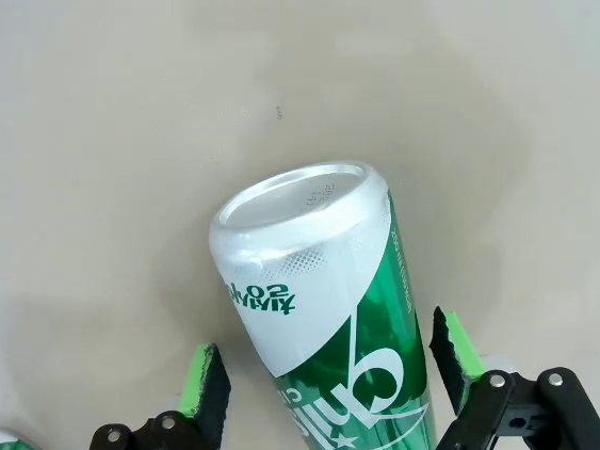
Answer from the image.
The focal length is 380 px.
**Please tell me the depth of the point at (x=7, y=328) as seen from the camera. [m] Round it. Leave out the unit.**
0.14

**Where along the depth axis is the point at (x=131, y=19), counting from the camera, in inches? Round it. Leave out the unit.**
4

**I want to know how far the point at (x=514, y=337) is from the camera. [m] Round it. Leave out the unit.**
0.17

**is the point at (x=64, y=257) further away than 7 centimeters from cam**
yes

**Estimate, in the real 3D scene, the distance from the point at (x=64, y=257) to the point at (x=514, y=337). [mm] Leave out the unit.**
211

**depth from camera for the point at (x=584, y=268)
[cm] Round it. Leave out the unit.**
16

